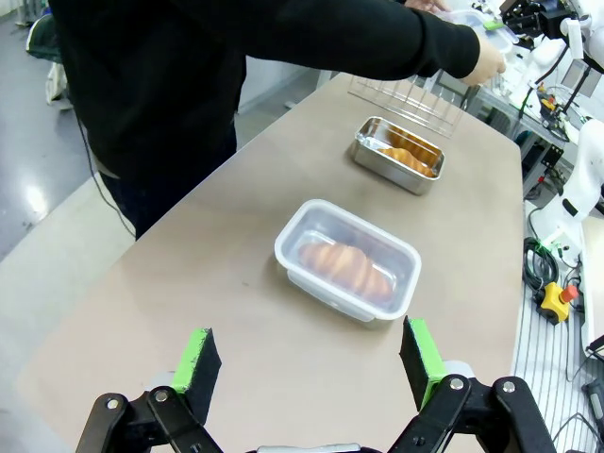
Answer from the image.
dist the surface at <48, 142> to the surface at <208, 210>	203.5 cm
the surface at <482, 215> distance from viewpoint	66.1 cm
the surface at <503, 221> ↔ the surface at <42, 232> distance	186.1 cm
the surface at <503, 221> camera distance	66.4 cm
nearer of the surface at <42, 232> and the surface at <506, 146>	the surface at <506, 146>
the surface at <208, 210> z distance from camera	52.1 cm
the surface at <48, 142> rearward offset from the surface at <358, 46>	142.7 cm
